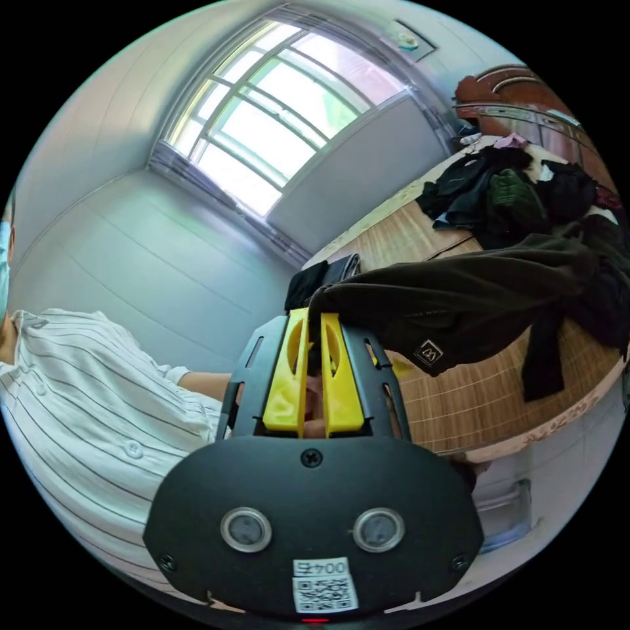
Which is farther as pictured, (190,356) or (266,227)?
(266,227)

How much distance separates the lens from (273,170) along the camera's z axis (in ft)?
7.107

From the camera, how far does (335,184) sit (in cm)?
203.7

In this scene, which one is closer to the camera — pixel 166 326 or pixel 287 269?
pixel 166 326

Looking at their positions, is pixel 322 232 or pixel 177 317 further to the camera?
pixel 322 232

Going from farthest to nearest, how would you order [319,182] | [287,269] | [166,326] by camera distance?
[287,269], [319,182], [166,326]

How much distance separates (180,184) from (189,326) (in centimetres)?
242.6

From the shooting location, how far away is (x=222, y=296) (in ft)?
6.842

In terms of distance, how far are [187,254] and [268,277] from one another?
1219 mm

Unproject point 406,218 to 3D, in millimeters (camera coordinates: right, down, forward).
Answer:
(679, -732, 1103)

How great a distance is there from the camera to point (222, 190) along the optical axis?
85.90 inches

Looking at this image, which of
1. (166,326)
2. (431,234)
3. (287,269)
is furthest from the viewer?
(287,269)

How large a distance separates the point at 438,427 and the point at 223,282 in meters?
2.452

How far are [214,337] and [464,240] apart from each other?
7.164ft

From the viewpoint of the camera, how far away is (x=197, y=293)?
1868mm

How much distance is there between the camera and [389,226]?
1.209 m

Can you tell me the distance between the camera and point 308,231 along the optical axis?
267.2cm

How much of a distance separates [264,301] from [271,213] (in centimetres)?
138.4

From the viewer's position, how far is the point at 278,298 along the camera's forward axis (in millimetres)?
2702

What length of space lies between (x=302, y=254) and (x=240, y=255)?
38.65 inches

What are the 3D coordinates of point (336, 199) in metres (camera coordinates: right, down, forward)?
(0.345, -1.655, 2.194)

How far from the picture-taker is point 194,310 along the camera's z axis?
1767 millimetres

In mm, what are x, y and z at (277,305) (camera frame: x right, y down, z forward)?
(-497, -220, 2623)
